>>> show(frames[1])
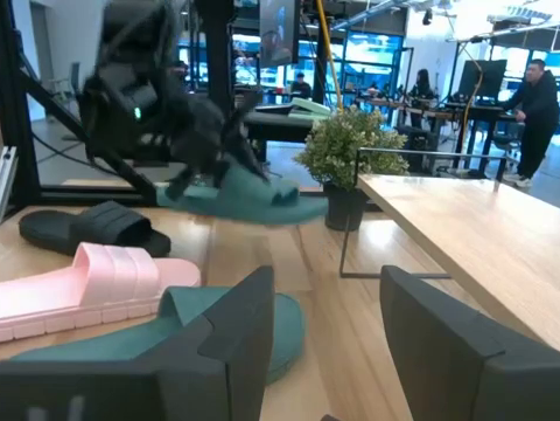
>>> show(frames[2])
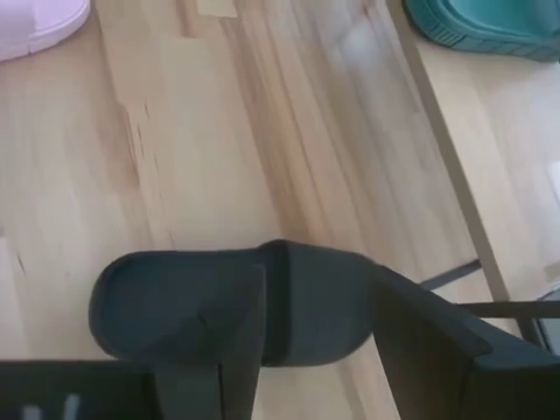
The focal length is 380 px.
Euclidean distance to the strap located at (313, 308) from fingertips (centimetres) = 16.5
